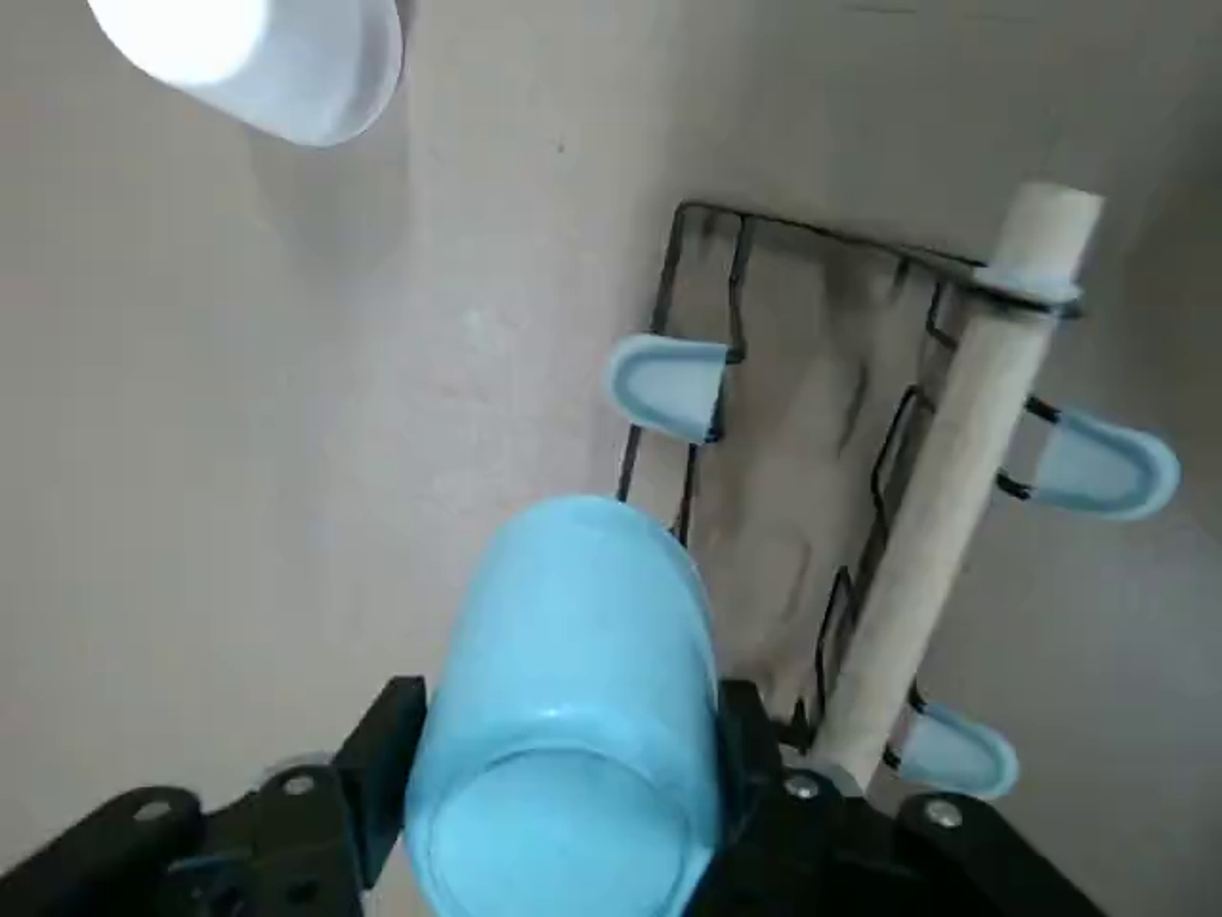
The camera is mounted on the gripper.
Would the peg at (667,381) make it through a 0.045 m-wide passage? Return a boolean. -> true
At what distance from the camera does the peg at (667,381) appear? I need it in m. -> 0.15 m
Guess how far the wooden bar at (955,459) is from the lens. I need it in m. -> 0.13 m
